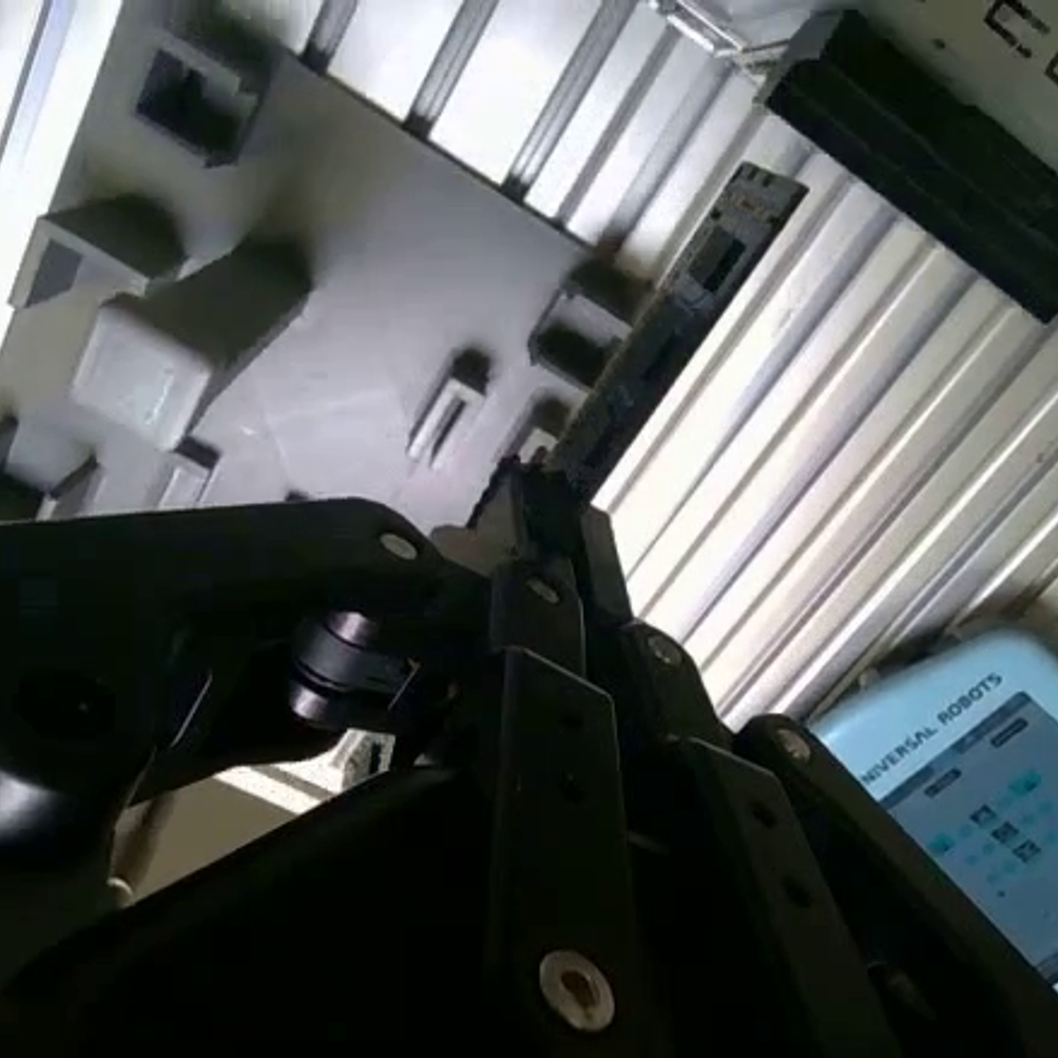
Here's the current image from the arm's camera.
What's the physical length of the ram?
56 mm.
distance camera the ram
151 mm.
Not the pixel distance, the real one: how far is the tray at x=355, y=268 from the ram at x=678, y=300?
219 mm.
